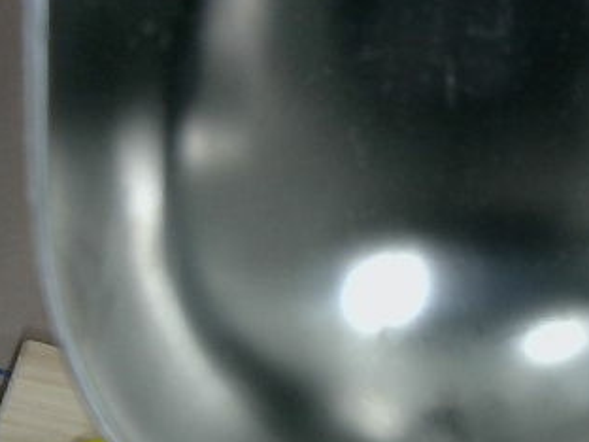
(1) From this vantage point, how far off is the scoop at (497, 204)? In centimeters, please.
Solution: 11.2 cm.
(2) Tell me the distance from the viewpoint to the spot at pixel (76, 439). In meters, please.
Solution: 0.624 m.
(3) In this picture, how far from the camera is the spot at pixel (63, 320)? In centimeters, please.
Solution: 12.2 cm.
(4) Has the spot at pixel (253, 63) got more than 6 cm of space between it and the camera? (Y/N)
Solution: Y.
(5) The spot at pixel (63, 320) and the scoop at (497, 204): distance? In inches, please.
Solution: 2.4 in.
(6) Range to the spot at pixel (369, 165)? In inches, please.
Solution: 4.5 in.
